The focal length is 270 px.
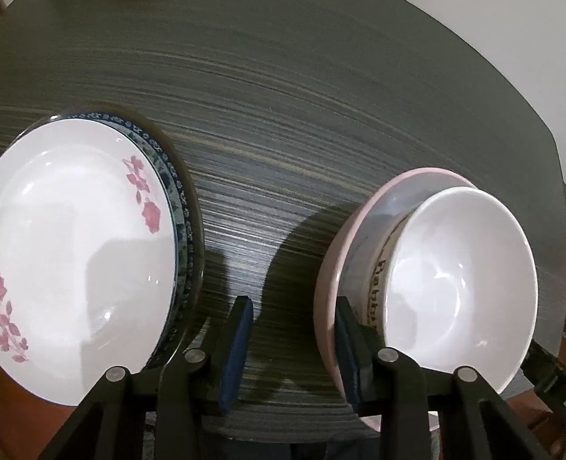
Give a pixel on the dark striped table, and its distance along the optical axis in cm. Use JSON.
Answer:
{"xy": [294, 88], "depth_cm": 19.6}

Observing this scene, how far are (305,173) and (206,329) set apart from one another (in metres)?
0.122

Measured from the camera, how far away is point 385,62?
231mm

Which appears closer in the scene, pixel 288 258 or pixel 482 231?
pixel 482 231

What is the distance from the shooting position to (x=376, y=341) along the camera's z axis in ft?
0.275

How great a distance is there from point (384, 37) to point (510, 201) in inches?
10.07

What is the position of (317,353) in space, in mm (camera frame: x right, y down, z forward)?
(23, 83, 170)

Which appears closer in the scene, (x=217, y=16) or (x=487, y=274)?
(x=487, y=274)

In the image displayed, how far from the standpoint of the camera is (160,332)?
0.129 m

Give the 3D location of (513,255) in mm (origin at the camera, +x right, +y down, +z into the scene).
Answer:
(131, 15, 114)

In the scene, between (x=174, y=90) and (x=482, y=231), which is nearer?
(x=482, y=231)

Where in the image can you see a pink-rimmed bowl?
(338, 269)

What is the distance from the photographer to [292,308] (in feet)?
0.559

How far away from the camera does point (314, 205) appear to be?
185 millimetres

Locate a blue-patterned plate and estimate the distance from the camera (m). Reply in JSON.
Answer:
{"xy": [179, 198], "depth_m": 0.138}

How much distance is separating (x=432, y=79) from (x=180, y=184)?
0.969 feet

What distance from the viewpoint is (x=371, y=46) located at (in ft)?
0.755

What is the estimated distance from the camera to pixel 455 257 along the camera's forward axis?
0.138 metres

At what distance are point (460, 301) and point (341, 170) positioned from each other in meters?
0.125

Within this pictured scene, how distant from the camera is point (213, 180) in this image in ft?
0.556
